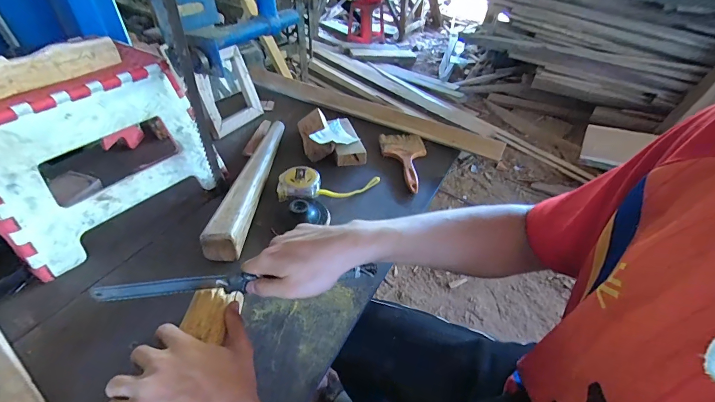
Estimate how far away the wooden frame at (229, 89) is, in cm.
72.1
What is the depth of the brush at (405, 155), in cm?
66.8
